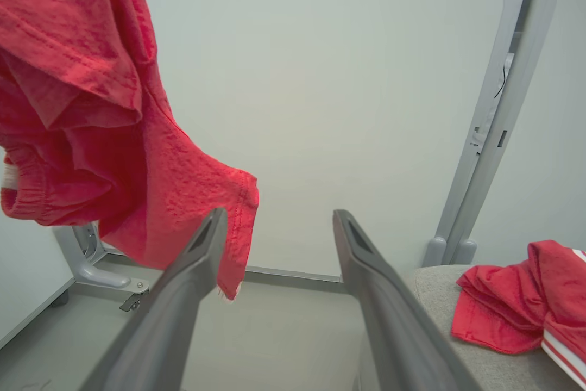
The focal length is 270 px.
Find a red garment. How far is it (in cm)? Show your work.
Position in the image: (537, 303)
Edge pixels: (533, 348), (566, 248)
Apparent size = √((566 - 533)² + (348 - 248)²) = 105 px
Actual size ≈ 10.1 cm
Depth = focal length · actual size / apparent size = 270 · 10.1 / 105 = 26.0 cm
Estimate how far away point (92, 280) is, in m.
0.710
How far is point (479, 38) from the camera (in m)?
0.473
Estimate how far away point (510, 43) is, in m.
0.469
